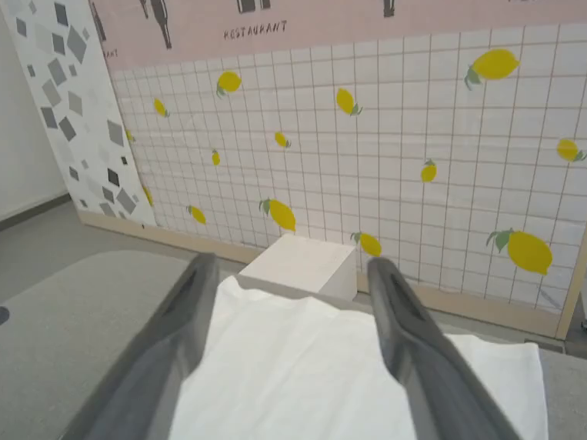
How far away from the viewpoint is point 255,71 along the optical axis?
91.5 centimetres

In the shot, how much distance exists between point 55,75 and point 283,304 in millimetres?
1361

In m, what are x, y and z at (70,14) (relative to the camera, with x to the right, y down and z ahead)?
(-0.691, -0.639, 1.150)

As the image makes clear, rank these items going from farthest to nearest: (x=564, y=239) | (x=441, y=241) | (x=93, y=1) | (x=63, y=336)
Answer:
(x=93, y=1), (x=441, y=241), (x=564, y=239), (x=63, y=336)

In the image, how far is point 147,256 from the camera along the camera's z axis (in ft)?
2.061

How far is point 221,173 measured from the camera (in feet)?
3.669

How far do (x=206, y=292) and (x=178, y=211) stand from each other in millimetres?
1274

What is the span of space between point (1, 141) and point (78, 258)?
796 millimetres

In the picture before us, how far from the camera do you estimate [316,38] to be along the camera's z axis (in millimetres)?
809

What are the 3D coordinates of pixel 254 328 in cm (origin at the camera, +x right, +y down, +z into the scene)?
(-4.2, 11.6, 40.3)

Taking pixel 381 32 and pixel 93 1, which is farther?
pixel 93 1

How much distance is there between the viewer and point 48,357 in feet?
1.312

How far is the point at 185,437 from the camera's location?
289 millimetres

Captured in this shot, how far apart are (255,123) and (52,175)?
4.879ft

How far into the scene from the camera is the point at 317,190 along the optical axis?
97.2cm

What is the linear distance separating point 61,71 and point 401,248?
4.197 ft

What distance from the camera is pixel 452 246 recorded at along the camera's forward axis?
847 millimetres

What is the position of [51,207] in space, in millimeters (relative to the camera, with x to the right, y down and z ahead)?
(-1277, -67, 1946)

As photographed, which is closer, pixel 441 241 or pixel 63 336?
pixel 63 336

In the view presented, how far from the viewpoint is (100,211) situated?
1.579 meters

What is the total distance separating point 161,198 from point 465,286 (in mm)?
989

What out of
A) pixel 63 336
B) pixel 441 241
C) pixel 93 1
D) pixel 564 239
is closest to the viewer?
pixel 63 336

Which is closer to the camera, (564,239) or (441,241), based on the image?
(564,239)
